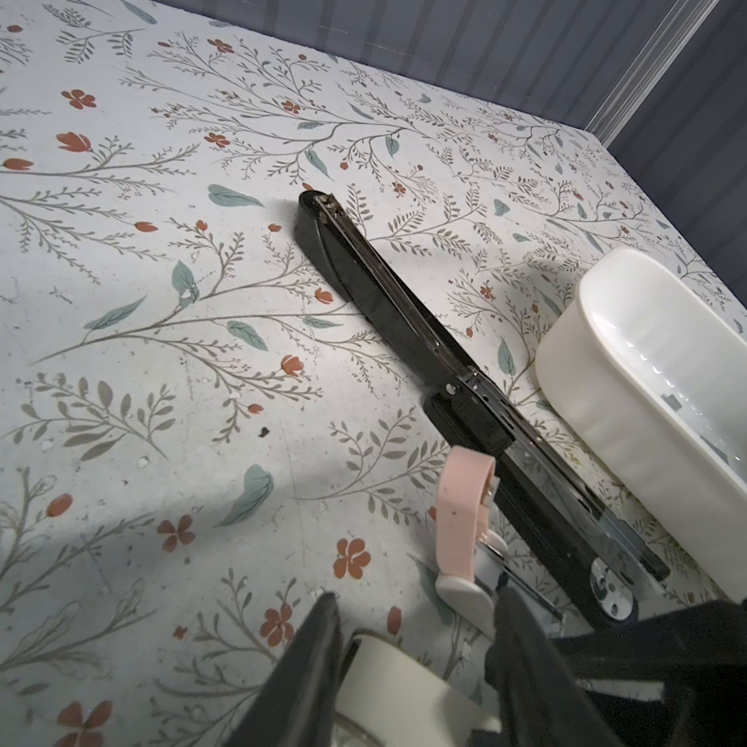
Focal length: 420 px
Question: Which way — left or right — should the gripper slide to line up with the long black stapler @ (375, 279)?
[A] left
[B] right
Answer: [A]

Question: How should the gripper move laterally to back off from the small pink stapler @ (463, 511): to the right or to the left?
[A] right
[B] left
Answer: [B]

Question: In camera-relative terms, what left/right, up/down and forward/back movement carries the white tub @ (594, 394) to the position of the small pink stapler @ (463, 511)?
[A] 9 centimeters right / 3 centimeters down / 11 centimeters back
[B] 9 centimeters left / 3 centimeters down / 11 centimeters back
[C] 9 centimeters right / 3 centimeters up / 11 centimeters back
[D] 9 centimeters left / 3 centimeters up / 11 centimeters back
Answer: [B]

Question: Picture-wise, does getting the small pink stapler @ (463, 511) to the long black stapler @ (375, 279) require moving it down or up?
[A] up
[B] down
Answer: [A]

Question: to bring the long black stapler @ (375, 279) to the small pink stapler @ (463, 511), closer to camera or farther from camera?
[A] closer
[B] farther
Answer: [A]

